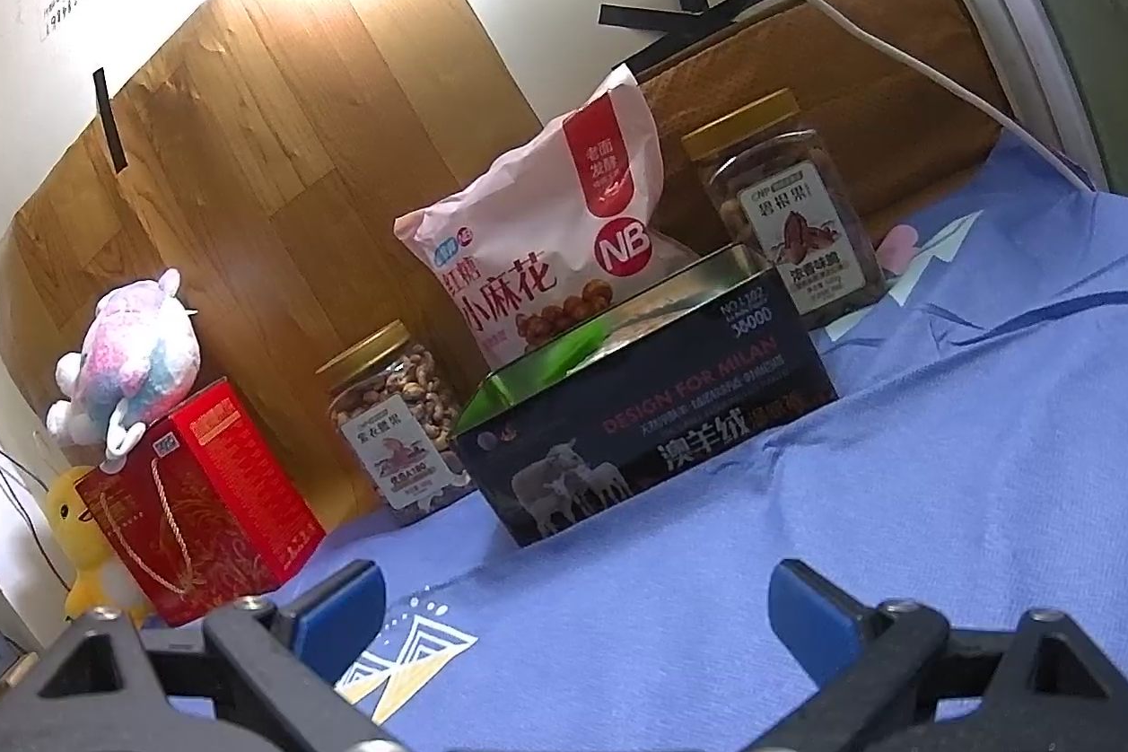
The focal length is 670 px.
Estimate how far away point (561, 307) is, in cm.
49.8
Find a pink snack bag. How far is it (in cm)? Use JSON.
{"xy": [547, 255], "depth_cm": 49.5}
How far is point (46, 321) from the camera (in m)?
0.64
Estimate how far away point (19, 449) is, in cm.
73.2
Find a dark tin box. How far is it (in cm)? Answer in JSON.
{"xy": [654, 435], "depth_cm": 35.8}
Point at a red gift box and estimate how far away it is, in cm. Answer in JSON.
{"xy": [205, 498], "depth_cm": 55.3}
